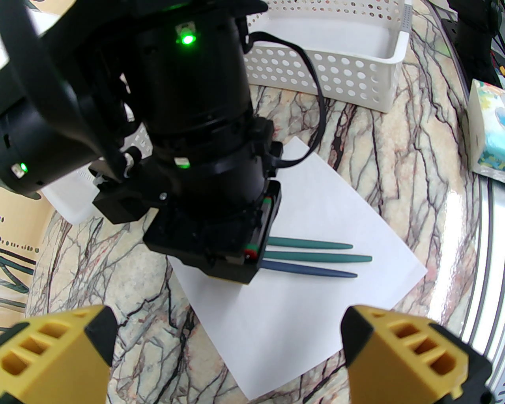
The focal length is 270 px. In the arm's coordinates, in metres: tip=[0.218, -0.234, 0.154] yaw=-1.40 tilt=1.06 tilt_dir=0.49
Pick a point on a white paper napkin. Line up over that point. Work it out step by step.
White paper napkin: pixel (315, 312)
Where the gripper would land: (299, 316)
Gap right in the image ≈ 0.014 m
Gap up in the image ≈ 0.002 m
Image right, in the arm's axes = (cos(yaw), sin(yaw)) = (cos(-1.40), sin(-1.40)) = (0.170, -0.985)
Image up, in the arm's axes = (-sin(yaw), cos(yaw)) = (0.985, 0.170)
Move = gap right · image right + gap up · image up = 0.014 · (0.170, -0.985) + 0.002 · (0.985, 0.170) = (0.004, -0.013) m
New position = tip + move = (0.218, -0.234) + (0.004, -0.013) = (0.222, -0.247) m
Length of the move = √(0.004² + (-0.013)²) = 0.014 m
Lined up already (within 0.02 m)? 0.014 < 0.02, so yes
